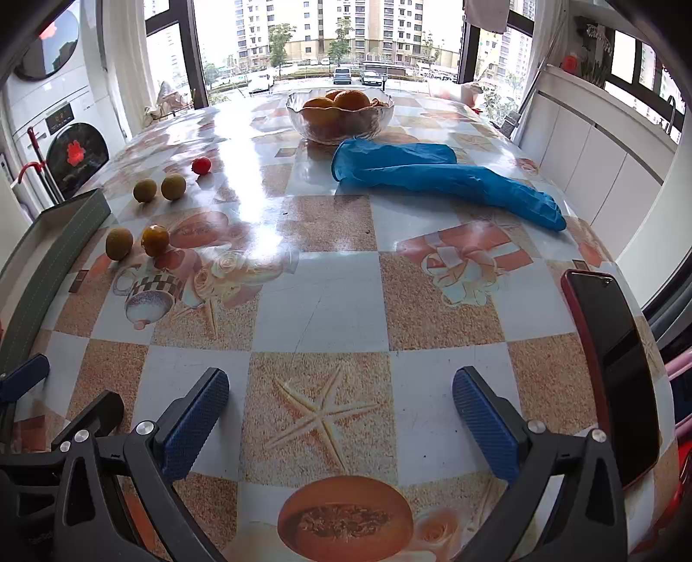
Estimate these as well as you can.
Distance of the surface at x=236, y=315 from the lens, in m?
about 0.135 meters
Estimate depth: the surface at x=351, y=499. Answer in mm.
about 83 millimeters
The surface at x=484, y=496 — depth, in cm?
about 7.8 centimeters
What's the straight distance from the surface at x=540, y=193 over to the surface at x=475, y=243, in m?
about 0.121 meters
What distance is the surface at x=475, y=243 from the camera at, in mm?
about 167 millimeters
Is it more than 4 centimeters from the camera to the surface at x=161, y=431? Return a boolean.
true
